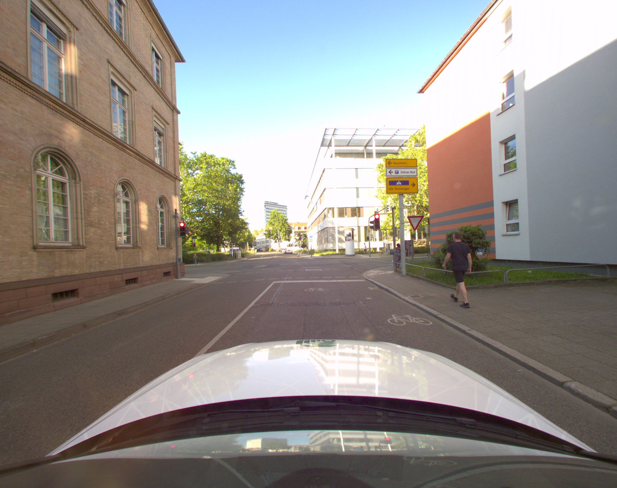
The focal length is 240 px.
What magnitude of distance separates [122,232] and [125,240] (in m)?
0.72

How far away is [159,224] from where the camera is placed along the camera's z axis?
1320 cm

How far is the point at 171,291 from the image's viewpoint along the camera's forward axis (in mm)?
9659

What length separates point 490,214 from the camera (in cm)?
1188

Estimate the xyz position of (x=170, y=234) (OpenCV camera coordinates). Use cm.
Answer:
(-781, -51, 1396)

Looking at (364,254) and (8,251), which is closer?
(8,251)

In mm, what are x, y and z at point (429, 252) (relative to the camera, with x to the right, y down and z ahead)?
(5865, 394, 11660)

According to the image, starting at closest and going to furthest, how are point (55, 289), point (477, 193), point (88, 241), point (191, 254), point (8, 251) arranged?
point (8, 251)
point (55, 289)
point (88, 241)
point (477, 193)
point (191, 254)

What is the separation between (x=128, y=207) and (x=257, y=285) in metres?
6.56

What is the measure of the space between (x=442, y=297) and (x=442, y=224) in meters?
10.6

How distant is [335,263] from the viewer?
22673mm

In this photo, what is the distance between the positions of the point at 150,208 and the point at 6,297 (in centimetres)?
701

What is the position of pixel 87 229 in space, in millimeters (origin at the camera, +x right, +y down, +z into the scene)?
(-7331, -472, 8265)

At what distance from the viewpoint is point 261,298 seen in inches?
301

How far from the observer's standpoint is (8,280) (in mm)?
5857

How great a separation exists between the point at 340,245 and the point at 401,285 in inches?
1503

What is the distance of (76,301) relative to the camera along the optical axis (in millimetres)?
7480

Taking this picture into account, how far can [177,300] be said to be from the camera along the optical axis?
8.55 meters

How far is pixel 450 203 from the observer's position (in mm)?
14857

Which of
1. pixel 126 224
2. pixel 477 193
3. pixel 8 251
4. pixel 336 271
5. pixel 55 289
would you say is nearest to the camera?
pixel 8 251

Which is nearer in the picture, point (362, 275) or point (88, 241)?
point (88, 241)

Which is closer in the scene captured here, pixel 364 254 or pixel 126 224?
pixel 126 224

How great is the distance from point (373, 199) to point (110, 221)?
1743 inches
